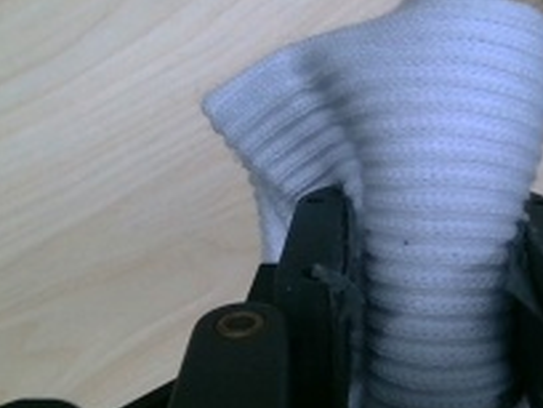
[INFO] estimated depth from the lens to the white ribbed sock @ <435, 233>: 89 mm.
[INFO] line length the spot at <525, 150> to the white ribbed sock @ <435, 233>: 22 mm.
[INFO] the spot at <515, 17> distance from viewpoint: 90 mm.
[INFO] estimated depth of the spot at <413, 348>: 90 mm.
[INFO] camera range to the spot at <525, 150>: 93 mm.
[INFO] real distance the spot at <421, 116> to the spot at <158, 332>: 228 mm.
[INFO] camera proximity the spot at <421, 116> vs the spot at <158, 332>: The spot at <421, 116>.
